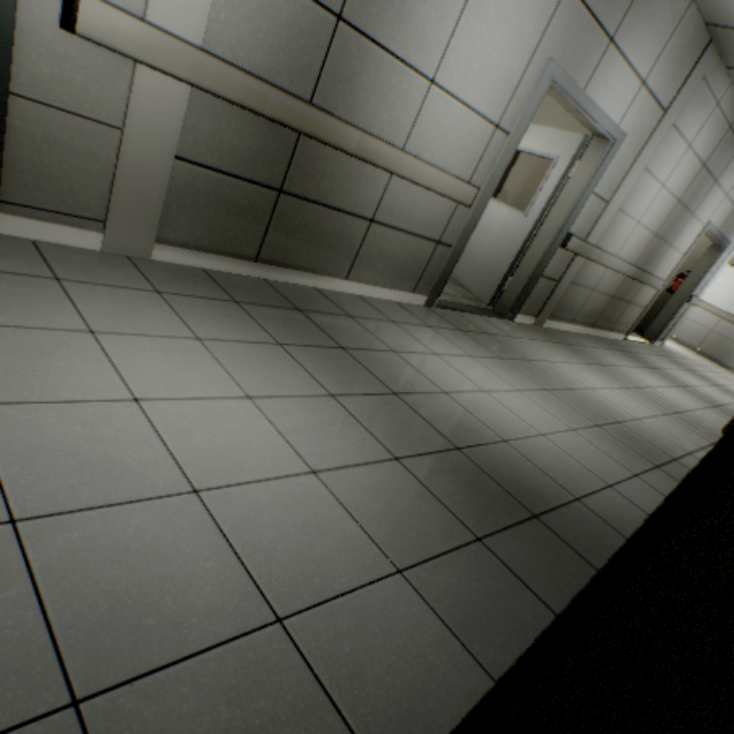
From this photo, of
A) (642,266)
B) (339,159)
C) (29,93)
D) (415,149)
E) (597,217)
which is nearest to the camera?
(29,93)

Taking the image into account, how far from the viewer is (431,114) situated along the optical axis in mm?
4060

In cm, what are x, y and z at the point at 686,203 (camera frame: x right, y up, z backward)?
(454, 228, -801)

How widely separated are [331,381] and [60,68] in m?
1.92

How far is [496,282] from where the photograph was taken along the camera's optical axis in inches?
261

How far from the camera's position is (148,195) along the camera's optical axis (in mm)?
2979

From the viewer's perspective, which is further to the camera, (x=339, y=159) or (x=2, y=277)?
(x=339, y=159)

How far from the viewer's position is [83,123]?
263 centimetres

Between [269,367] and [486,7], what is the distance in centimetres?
304

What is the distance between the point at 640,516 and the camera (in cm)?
293

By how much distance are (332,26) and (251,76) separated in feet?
2.01

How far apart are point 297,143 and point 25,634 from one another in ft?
10.4

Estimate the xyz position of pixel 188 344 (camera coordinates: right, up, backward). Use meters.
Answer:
(-0.84, 0.10, -2.42)

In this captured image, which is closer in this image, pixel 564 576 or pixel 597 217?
pixel 564 576

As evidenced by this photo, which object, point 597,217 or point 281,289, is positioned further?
point 597,217

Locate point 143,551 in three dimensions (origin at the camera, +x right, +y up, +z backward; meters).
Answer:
(-0.59, -0.49, -1.28)

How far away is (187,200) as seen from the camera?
3173 mm

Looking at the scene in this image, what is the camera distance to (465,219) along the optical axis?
16.4 feet

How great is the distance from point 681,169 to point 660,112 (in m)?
1.45

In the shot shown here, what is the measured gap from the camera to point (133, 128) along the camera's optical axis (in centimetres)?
276

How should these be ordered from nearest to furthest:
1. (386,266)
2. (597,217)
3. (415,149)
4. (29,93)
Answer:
(29,93)
(415,149)
(386,266)
(597,217)

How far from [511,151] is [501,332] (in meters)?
1.77

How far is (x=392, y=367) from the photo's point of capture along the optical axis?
3344 mm
